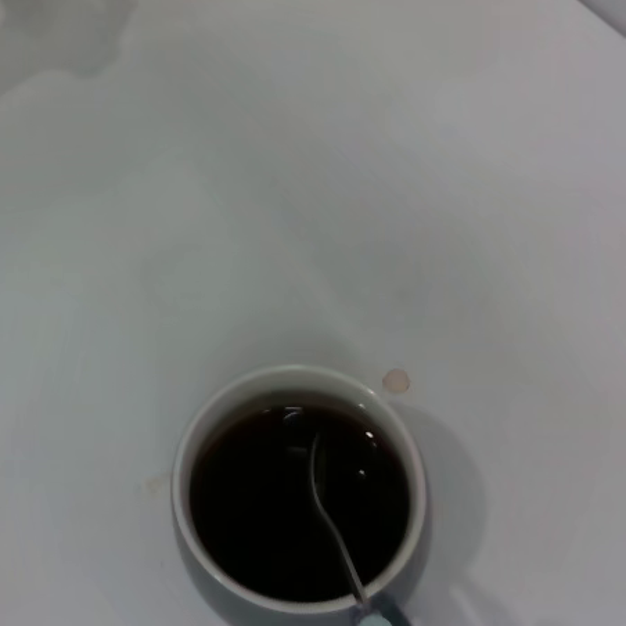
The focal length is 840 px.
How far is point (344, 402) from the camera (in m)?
0.292
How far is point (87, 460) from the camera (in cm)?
36.9
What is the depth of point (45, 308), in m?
0.406
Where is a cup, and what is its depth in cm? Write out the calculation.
Pixel: (186, 475)
Edges: (173, 476), (426, 506)
Size in pixels = √((426 − 173)² + (506 − 476)²) = 255 px
Physical size ≈ 8.2 cm
Depth = focal length × physical size / size in pixels = 840 × 8.2 / 255 = 27.0 cm
